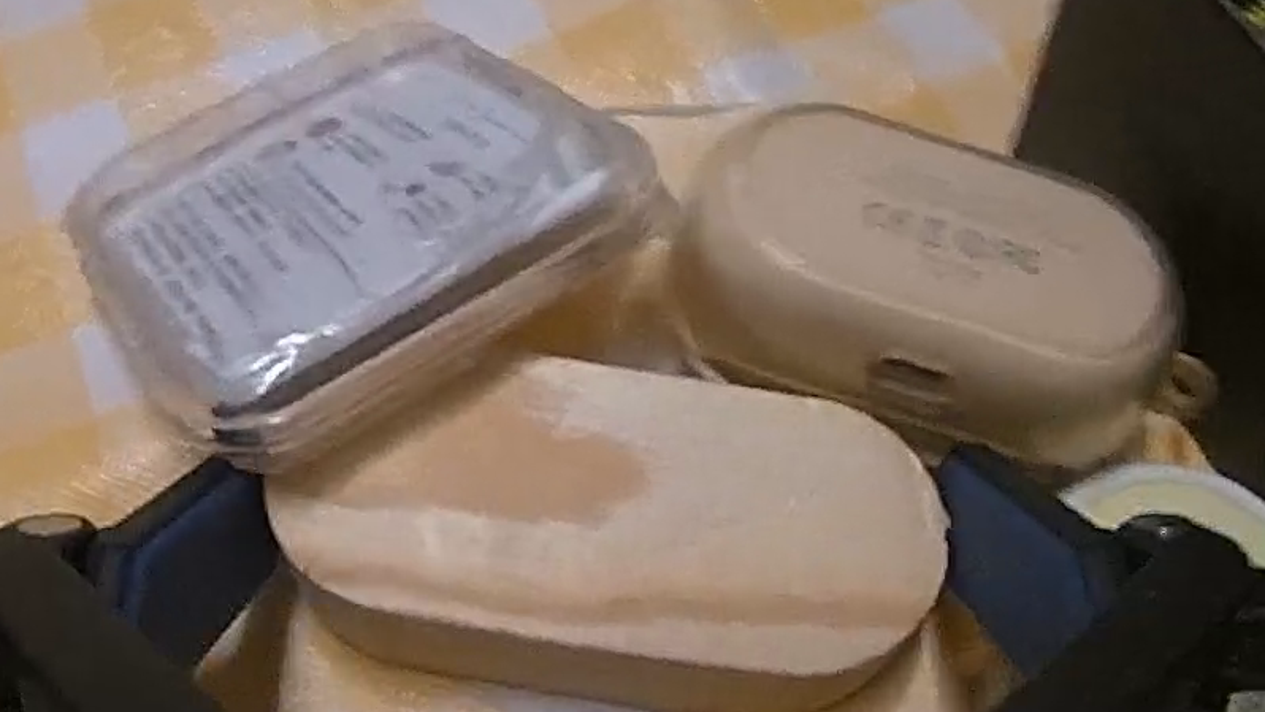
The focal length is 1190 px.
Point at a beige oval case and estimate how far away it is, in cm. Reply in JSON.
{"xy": [579, 635], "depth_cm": 13.4}
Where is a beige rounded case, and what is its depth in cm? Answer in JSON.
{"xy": [912, 286], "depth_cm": 15.1}
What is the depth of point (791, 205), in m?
0.16
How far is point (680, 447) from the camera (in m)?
0.15
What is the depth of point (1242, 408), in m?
0.16
